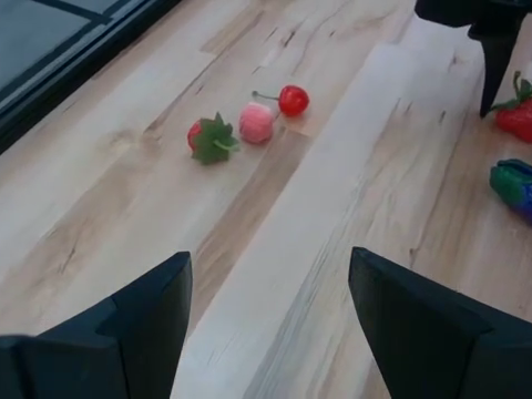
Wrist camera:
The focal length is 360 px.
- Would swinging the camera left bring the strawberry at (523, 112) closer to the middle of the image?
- No.
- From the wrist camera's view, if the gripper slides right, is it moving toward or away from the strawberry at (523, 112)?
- Toward.
